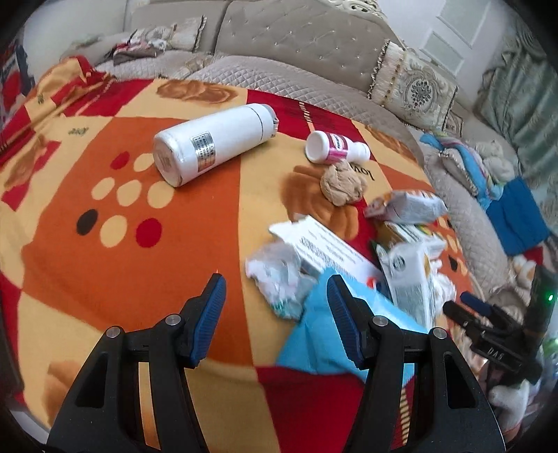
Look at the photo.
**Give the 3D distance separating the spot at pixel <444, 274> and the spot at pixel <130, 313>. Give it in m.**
0.399 meters

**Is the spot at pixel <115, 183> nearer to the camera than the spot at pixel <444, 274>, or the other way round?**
The spot at pixel <115, 183>

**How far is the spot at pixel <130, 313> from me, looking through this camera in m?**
0.135 meters

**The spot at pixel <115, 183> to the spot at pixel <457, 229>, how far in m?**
1.173 meters

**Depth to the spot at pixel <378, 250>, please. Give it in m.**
0.228 meters

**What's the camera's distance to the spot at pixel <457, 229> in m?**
0.741 meters

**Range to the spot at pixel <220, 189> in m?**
0.232 meters

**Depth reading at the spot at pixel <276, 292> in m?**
0.160 meters

